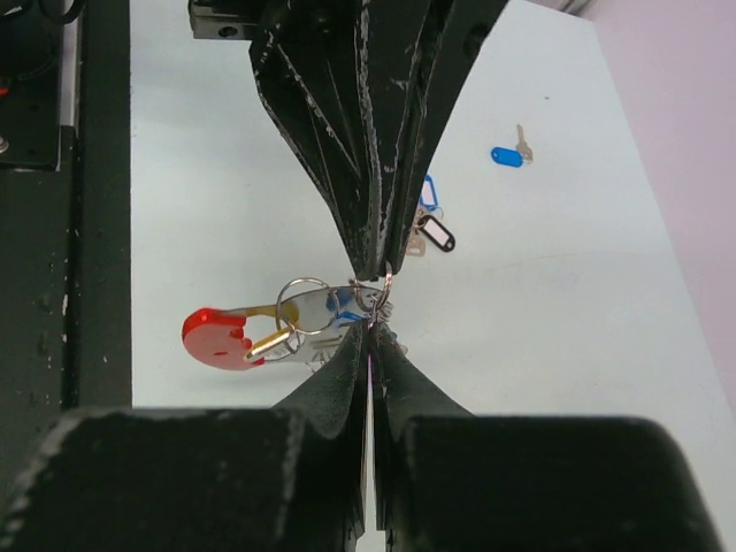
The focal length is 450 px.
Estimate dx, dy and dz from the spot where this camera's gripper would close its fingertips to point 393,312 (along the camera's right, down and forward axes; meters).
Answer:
(0.021, 0.015, 0.282)

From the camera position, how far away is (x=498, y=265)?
0.502 metres

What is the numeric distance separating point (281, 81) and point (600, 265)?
1.729 ft

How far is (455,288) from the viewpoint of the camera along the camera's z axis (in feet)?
1.540

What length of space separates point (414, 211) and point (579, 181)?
1.756 ft

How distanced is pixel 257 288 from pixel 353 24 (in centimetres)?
28.7

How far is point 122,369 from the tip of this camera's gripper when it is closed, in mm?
263

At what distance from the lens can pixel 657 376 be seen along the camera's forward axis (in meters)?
0.546

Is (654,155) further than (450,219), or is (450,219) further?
(654,155)

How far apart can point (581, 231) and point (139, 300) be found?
50.9 cm

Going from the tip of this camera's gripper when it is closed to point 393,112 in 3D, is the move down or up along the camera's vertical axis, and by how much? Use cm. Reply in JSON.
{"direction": "up", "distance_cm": 6.3}

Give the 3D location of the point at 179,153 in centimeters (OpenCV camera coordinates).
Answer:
(-17.1, -11.1, 39.5)

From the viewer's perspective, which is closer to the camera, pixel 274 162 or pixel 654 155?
pixel 274 162

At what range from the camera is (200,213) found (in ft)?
1.266

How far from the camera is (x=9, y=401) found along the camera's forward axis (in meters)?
0.295

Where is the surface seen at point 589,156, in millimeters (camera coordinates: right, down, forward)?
(305, -172, 629)

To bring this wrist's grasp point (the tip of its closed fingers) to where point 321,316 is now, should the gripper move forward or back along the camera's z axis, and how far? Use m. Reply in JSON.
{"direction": "forward", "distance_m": 0.028}

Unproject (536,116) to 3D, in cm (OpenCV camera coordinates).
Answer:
(22.3, -22.1, 60.9)

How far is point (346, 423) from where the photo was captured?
0.069m

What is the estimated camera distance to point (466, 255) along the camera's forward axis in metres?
0.487

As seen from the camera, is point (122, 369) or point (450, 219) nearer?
point (122, 369)

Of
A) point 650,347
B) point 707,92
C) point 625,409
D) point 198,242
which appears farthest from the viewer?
point 707,92

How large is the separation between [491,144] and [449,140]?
0.064 metres

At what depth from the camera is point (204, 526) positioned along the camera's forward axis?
3.0 cm

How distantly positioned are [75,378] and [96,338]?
3.1 cm

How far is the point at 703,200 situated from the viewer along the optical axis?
1.982 feet

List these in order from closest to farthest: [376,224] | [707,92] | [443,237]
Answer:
[376,224] → [443,237] → [707,92]
